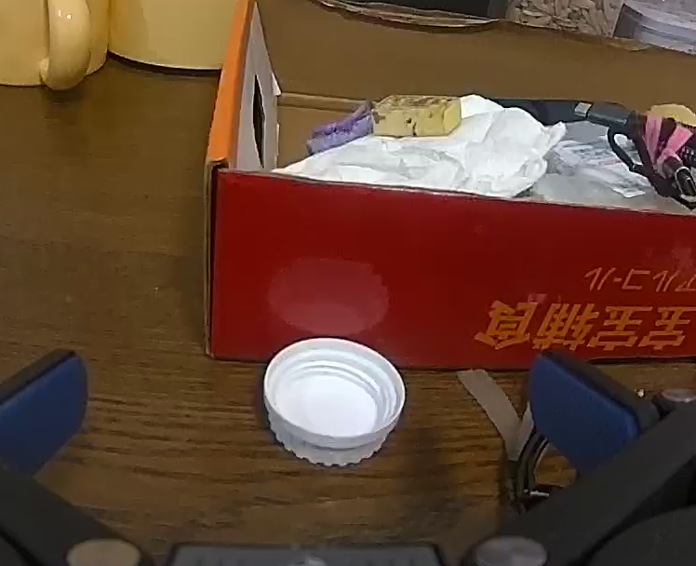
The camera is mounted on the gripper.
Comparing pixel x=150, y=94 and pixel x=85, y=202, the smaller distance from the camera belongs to pixel x=85, y=202.
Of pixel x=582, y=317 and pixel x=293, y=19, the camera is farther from pixel x=293, y=19.
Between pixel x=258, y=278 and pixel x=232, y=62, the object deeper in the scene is pixel x=232, y=62.
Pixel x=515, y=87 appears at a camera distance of 41 cm.
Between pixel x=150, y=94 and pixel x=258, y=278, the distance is 24 cm.
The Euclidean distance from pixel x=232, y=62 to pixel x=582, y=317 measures 16 cm.
